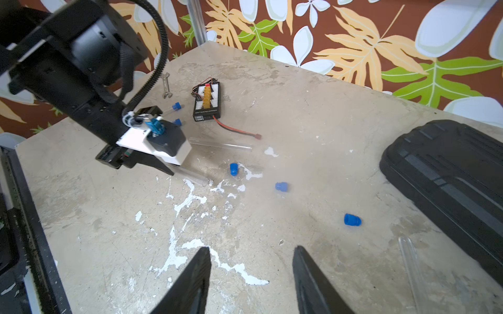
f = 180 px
In the gripper's forward direction, the gap from the tips to the connector board at pixel [207, 103] measures 405 millimeters.
To grasp the connector board at pixel [207, 103], the jaws have to slide left.
The arm's lateral step to align the jaws with the black case at pixel [449, 184] is 261 millimeters to the right.
